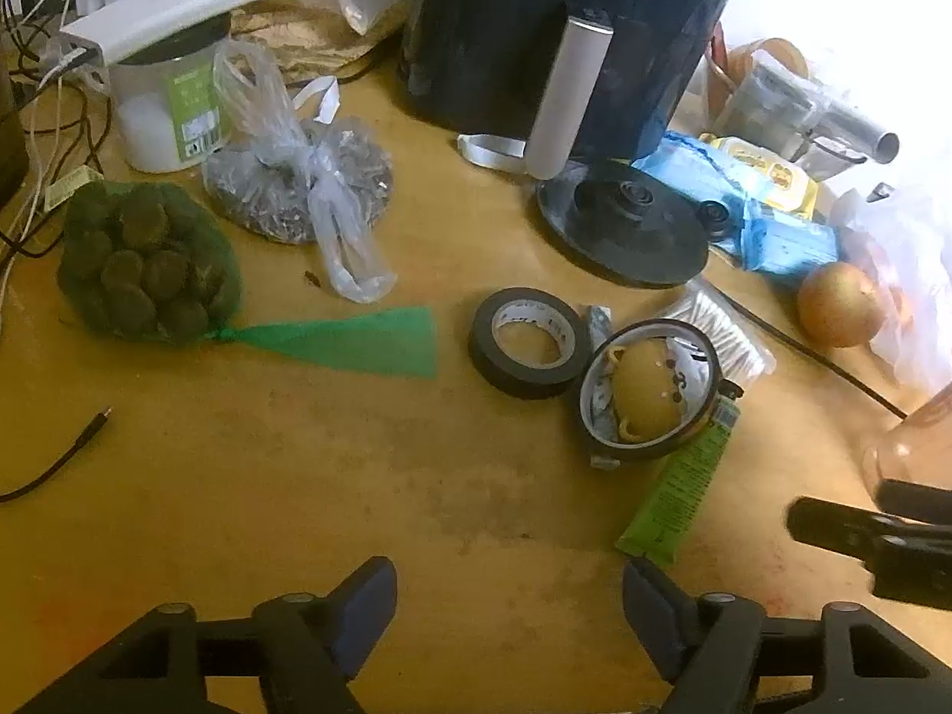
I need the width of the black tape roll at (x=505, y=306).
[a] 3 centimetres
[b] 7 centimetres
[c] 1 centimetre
b
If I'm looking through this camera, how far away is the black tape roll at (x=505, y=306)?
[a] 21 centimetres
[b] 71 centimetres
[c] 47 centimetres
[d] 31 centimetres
d
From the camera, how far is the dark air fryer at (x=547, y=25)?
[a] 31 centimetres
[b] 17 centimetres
a
